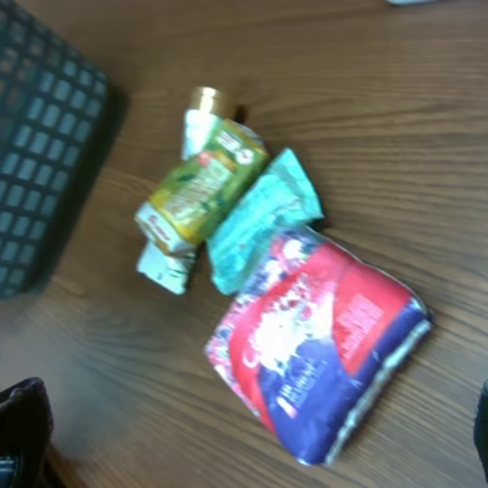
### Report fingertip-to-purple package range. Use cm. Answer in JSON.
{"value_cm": 20.4}

